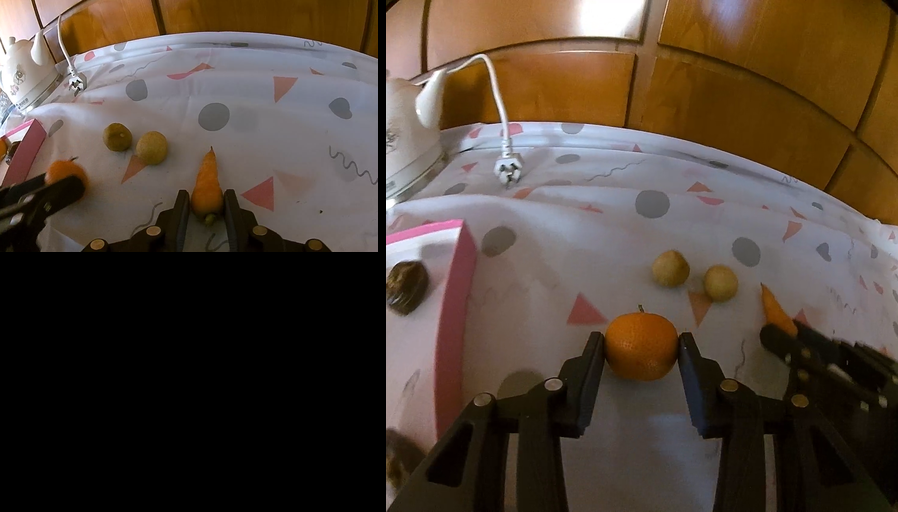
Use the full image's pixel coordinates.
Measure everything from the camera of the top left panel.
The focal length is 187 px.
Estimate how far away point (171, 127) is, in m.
0.173
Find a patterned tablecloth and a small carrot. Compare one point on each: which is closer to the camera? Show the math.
Patterned tablecloth: at (301, 131), depth ≈ 15.0 cm
Small carrot: at (207, 183), depth ≈ 12.0 cm
Depths: 12.0 < 15.0
Closer to the camera: small carrot
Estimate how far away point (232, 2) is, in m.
0.235
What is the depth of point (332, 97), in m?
0.159
